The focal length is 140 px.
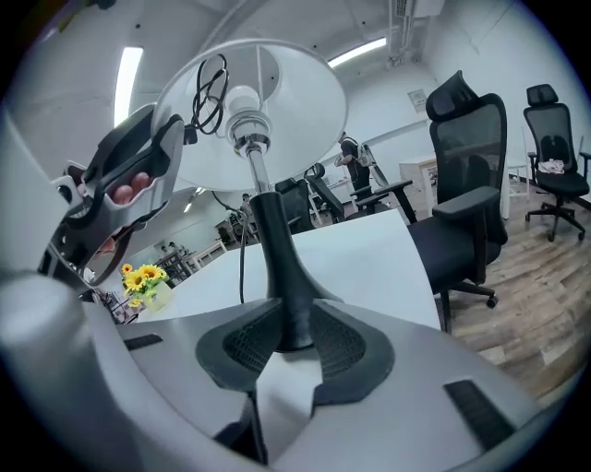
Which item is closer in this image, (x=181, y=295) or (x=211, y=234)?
(x=181, y=295)

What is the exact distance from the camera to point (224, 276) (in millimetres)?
446

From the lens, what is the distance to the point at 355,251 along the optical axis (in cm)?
25.6

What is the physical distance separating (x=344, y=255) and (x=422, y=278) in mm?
142

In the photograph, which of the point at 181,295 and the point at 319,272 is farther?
the point at 181,295

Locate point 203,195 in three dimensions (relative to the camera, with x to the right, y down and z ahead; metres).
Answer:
(-3.645, -1.346, 4.772)

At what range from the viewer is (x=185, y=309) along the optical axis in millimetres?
313

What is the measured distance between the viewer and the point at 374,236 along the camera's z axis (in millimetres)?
267

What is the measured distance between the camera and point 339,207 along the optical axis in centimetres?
114.2

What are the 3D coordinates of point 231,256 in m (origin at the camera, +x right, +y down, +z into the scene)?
(-0.337, 0.135, 0.669)

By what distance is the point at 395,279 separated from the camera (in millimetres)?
150

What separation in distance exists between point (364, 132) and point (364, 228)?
12.577ft

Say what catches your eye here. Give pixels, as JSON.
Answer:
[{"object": "bulb", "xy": [245, 107]}, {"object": "black stem", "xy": [276, 258]}]

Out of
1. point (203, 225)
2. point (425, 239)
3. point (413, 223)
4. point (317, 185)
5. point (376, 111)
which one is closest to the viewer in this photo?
point (425, 239)

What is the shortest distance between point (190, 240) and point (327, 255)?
5993 millimetres

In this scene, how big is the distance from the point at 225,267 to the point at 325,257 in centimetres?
44.5

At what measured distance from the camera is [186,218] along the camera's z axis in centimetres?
453.0

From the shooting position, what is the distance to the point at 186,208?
448.0 cm
